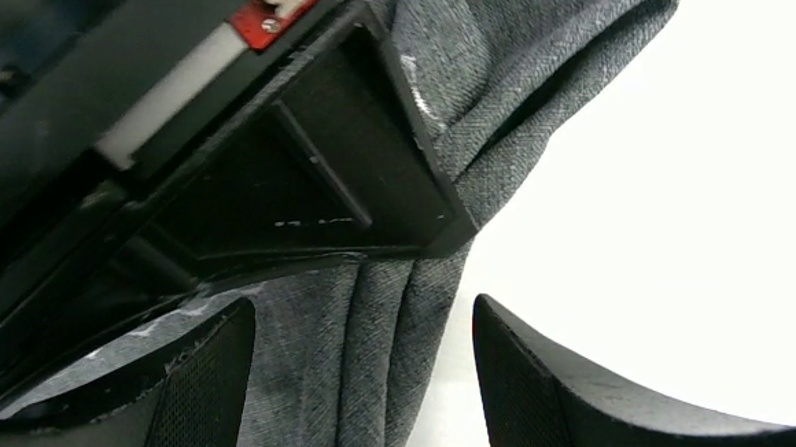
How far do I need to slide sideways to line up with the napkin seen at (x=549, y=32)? 5.3 centimeters to the right to line up with the napkin seen at (x=549, y=32).
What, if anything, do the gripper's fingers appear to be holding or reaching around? Folded grey fabric between the fingers
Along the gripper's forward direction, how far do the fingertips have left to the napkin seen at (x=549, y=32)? 5.8 centimeters more.
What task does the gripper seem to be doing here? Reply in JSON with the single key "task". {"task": "handling a grey cloth on a white surface"}
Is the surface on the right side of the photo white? Yes, the surface on the right is white.
